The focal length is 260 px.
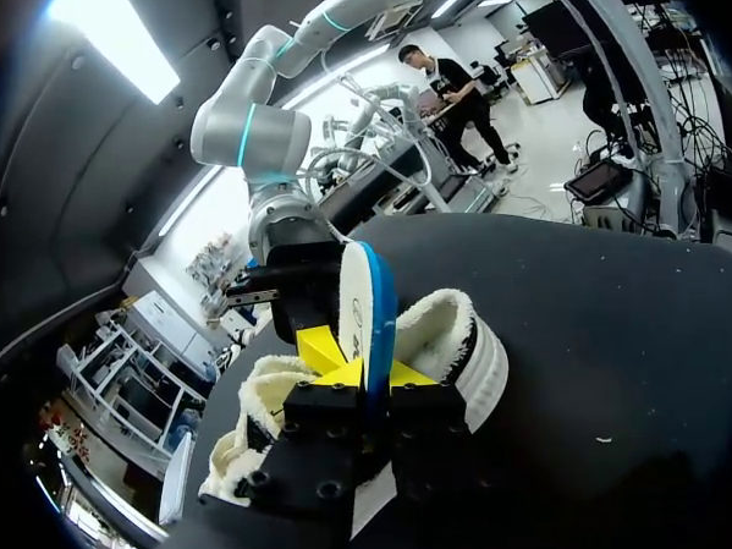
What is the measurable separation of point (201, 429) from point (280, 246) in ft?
1.872

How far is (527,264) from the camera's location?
0.573ft

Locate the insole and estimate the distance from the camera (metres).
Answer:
(356,297), 0.110 metres

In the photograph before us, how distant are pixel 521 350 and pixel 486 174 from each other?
2.464m

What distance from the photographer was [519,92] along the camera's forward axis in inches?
119.93

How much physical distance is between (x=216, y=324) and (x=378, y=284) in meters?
4.526

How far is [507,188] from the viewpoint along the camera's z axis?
68.48 inches

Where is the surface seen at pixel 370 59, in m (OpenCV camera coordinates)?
(0.048, -4.519, 4.046)

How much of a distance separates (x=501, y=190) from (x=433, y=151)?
0.613 meters

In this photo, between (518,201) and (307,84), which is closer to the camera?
(518,201)

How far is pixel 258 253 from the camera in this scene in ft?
0.907

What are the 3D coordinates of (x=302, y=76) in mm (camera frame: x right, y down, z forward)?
(-1235, -3672, 3673)

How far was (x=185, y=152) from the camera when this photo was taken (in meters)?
3.326

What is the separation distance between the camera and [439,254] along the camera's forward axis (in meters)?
0.282

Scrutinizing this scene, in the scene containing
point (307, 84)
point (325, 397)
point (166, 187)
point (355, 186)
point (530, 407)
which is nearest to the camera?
point (325, 397)

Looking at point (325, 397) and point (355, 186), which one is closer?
point (325, 397)

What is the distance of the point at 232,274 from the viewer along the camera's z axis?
4464mm

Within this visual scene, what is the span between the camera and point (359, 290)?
0.347ft
